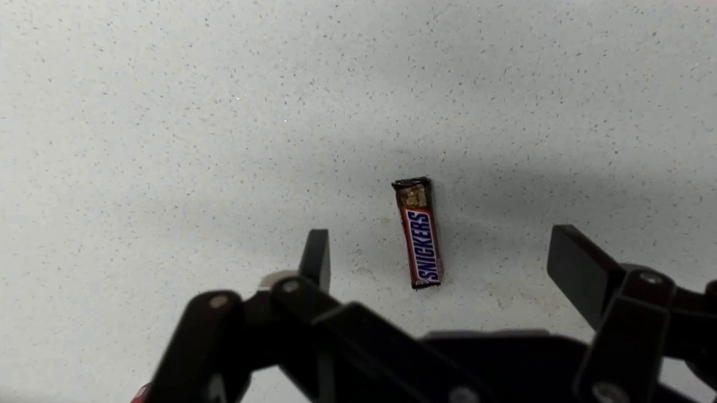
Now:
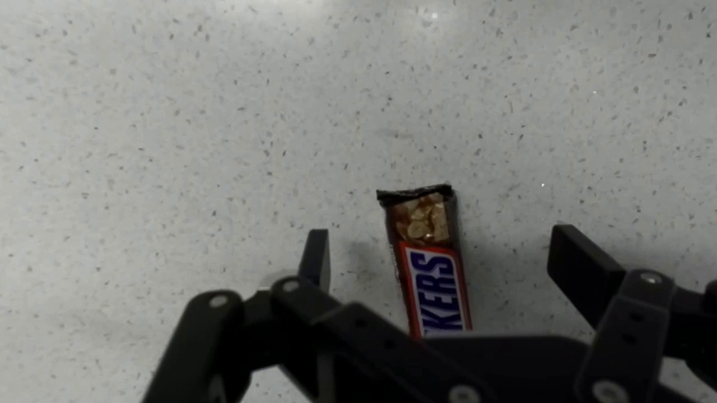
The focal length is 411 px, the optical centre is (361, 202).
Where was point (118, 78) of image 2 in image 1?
[254, 125]
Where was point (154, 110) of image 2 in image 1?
[272, 141]
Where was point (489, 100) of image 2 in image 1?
[446, 136]
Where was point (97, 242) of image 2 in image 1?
[244, 206]
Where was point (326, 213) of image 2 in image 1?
[361, 192]
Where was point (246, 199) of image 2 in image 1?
[321, 185]
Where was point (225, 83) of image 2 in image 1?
[309, 127]
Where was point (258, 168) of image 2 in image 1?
[326, 170]
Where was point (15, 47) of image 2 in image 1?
[200, 110]
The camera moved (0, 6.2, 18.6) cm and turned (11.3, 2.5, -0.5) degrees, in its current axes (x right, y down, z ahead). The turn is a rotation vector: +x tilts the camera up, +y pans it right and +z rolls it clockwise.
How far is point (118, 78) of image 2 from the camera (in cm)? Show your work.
In image 1: (254, 125)
Lens distortion: small
Corrected for the turn = (254, 125) rotated by (-11.3, -2.5, 0.5) degrees = (237, 206)
Disparity in y = 206 - 78 = 128 px
Pixels from centre = 206 - 202 = 4 px
Depth = (focal length * move down - pixels from centre * move ahead) / disparity = (411 * 6.2 - 4 * 18.6) / 128 = (2548.2 - 74.4) / 128 = 2473.8 / 128 = 19.3 cm
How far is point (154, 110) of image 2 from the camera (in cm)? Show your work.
In image 1: (272, 141)
Lens distortion: small
Corrected for the turn = (272, 141) rotated by (-11.3, -2.5, 0.5) degrees = (254, 221)
Disparity in y = 221 - 110 = 111 px
Pixels from centre = 221 - 202 = 19 px
Depth = (focal length * move down - pixels from centre * move ahead) / disparity = (411 * 6.2 - 19 * 18.6) / 111 = (2548.2 - 353.4) / 111 = 2194.8 / 111 = 19.8 cm
